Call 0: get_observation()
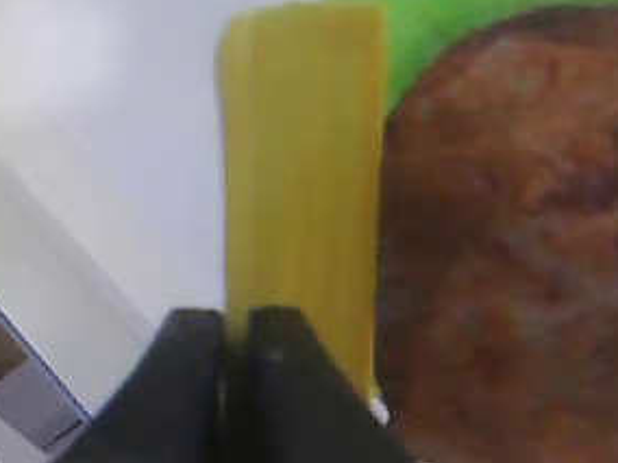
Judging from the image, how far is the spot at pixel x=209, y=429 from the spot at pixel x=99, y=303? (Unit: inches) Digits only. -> 7.0
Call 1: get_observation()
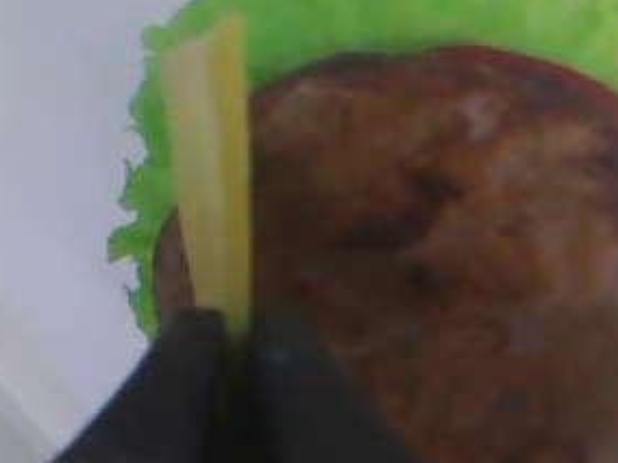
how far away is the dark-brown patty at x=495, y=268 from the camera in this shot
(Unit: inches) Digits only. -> 6.7
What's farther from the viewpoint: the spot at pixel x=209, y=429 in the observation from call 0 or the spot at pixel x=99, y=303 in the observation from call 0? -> spot at pixel x=99, y=303 in the observation from call 0
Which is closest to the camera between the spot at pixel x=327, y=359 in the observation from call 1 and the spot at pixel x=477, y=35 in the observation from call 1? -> spot at pixel x=327, y=359 in the observation from call 1
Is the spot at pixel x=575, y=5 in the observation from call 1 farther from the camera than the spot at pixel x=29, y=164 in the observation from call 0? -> no
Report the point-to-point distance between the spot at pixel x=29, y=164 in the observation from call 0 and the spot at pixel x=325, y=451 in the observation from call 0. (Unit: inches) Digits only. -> 8.2
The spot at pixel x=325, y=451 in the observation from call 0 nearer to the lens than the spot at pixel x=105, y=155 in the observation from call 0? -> yes
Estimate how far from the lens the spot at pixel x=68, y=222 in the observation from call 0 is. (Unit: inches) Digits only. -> 10.8
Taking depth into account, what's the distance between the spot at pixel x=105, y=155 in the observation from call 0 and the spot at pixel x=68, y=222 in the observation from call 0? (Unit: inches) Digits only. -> 0.9
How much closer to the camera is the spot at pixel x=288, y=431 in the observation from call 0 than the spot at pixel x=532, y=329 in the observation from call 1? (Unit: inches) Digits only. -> 3.2
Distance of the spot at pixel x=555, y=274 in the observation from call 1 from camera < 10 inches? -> yes
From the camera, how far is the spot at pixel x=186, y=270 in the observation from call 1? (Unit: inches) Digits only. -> 7.6
